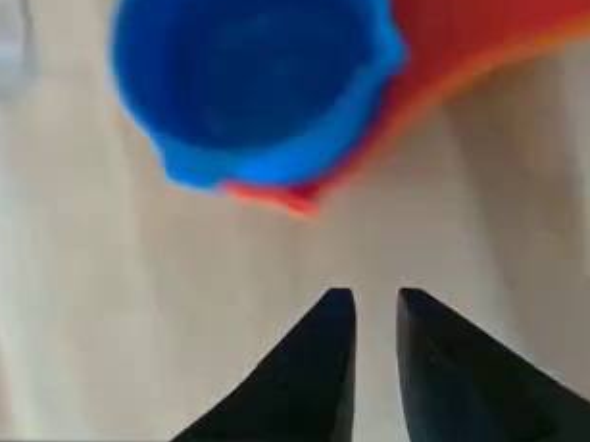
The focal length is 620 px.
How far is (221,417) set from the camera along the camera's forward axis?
64 mm

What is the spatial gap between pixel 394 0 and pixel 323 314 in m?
0.111

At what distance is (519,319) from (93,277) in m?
0.183

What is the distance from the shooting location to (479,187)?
0.230 metres

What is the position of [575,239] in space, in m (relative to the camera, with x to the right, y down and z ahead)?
(0.103, 0.007, 0.222)

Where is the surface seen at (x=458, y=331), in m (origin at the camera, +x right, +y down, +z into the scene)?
(0.023, 0.016, 0.087)

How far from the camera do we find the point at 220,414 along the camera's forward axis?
0.213ft

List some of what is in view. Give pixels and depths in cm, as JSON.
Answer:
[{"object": "blue cup", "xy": [260, 62], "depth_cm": 19.5}]

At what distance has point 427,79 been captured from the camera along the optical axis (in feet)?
0.581

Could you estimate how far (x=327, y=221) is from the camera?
0.817ft

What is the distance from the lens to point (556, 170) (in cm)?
22.2

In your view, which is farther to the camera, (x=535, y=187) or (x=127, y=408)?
(x=127, y=408)

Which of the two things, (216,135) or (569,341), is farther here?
(569,341)

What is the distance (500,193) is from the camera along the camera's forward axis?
22.8 cm

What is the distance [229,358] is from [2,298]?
11.6 cm

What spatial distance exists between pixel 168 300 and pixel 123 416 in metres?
0.060

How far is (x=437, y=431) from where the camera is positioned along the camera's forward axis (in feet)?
0.260

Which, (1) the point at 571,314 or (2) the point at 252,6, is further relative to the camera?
(1) the point at 571,314
